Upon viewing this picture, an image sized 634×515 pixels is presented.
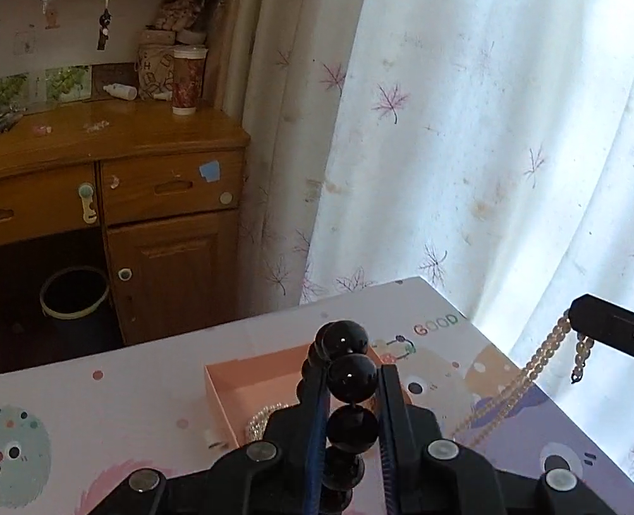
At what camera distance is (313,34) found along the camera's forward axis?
627mm

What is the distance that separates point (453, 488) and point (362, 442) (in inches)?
1.65

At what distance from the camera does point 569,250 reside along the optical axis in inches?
15.07

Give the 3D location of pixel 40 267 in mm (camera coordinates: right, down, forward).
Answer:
(-943, 25, 1073)

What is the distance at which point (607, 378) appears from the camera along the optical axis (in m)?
0.369

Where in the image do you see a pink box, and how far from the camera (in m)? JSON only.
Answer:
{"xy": [251, 385], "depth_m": 0.399}

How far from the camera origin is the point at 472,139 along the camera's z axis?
1.560 ft

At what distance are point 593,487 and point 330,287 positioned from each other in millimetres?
558

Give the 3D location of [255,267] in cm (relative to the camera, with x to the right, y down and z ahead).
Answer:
(-15.8, 2.5, 99.0)

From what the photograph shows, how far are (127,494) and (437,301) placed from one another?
22.33 inches

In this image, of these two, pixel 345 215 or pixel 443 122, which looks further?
pixel 345 215

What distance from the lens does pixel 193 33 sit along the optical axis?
1007mm

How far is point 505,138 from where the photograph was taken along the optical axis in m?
0.423

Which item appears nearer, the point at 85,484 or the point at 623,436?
the point at 85,484

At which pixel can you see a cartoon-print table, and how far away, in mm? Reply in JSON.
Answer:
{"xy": [99, 429], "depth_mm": 315}

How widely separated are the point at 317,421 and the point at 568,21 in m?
0.506

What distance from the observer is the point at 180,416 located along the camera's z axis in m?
0.354

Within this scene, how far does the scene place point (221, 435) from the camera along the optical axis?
12.40 inches

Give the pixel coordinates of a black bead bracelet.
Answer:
(346, 378)
